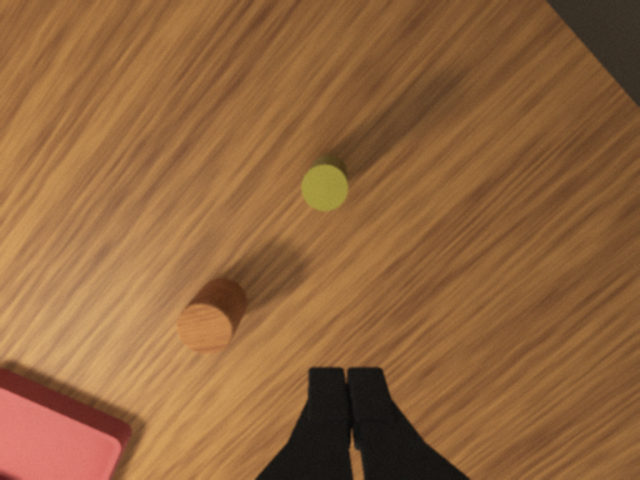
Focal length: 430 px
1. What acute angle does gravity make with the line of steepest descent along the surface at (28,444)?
~90 deg
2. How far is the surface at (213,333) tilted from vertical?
~90 deg
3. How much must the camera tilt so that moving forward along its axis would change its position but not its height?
~74 deg
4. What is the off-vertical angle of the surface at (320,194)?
~90 deg
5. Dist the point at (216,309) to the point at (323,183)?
~12.8 cm
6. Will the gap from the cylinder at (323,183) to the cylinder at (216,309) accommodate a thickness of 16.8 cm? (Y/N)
N
